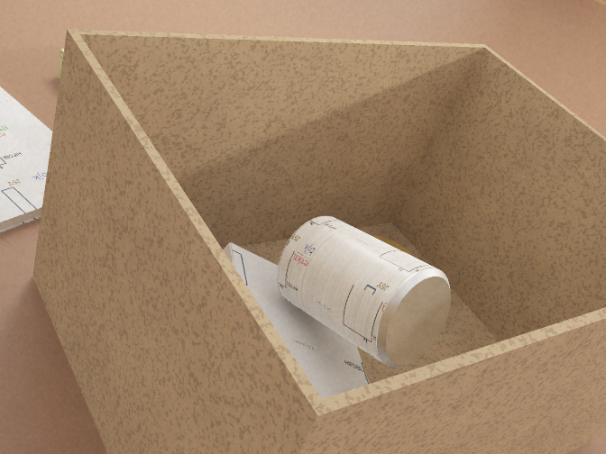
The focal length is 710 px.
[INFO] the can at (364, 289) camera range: 47.4 centimetres
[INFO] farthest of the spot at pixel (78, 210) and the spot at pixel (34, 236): The spot at pixel (34, 236)
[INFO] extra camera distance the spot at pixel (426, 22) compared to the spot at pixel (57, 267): 85.8 centimetres
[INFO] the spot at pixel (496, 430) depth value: 43.6 centimetres
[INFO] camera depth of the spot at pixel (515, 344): 34.9 centimetres
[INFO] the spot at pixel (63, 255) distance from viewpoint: 50.0 centimetres
